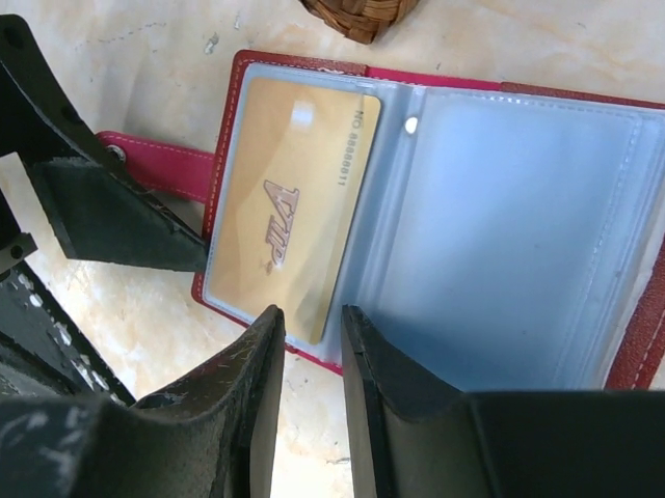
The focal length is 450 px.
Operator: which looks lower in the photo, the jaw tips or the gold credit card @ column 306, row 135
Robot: The jaw tips
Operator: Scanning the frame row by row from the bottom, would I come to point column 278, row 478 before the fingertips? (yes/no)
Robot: Yes
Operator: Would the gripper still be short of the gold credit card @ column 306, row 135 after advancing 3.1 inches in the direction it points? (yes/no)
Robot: No
